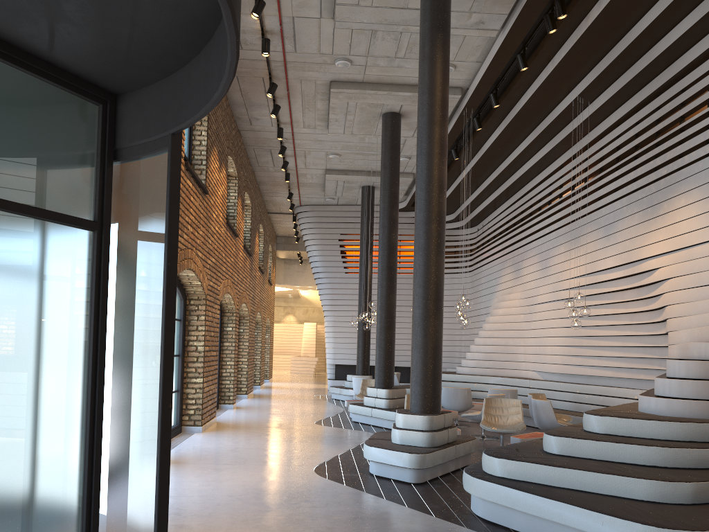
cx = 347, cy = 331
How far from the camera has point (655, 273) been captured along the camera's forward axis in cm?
866

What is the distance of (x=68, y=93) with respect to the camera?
2935mm

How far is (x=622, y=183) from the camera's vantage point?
955 cm

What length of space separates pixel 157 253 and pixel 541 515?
344 cm

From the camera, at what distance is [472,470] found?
557cm

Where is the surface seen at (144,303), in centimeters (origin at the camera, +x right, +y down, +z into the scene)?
(-101, -14, 303)

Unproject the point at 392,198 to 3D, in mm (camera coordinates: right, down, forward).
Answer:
(857, -2553, 11670)

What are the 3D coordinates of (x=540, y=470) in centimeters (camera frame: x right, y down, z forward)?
(159, 114, 504)

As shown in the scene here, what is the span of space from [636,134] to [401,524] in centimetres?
746

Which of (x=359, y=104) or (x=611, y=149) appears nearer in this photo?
(x=611, y=149)

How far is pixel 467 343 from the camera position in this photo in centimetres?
1899

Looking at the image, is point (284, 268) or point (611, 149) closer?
point (611, 149)

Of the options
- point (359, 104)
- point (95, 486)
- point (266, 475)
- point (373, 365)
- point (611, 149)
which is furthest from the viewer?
point (373, 365)

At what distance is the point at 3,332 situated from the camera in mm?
2662

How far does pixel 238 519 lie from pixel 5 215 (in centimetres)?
324

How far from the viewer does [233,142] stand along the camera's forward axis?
1266 centimetres

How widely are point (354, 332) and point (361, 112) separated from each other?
31.2 feet

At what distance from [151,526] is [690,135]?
8.09 metres

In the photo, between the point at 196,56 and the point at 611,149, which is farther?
the point at 611,149

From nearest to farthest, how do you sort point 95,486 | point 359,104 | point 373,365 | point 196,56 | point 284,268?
1. point 196,56
2. point 95,486
3. point 359,104
4. point 373,365
5. point 284,268

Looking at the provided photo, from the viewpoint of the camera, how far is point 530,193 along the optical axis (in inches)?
555

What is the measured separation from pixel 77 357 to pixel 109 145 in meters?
1.09

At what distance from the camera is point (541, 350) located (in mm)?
12796
